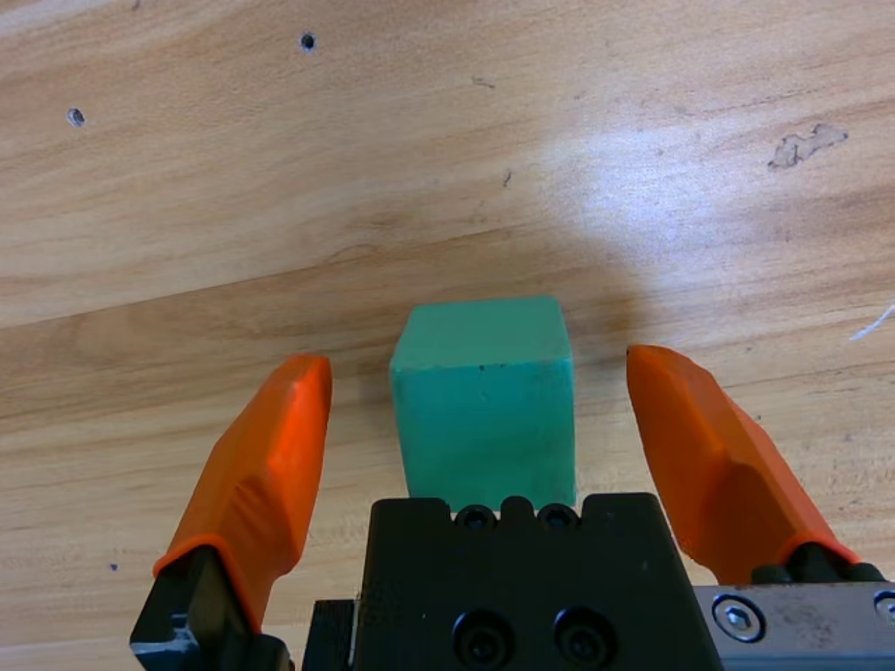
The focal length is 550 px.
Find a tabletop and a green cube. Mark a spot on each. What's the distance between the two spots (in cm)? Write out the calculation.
Tabletop: at (560, 154), depth ≈ 13.7 cm
Green cube: at (484, 399), depth ≈ 12.1 cm
Difference in the image plane ≈ 6.3 cm
Depth difference = 13.7 - 12.1 = 1.6 cm
Straight-line distance = sqrt(difference in the image plane^2 + depth difference^2) = sqrt(6.3^2 + 1.6^2) = 6.5 cm
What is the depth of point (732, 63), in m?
0.126
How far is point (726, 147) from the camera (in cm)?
13.3
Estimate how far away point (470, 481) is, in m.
0.129
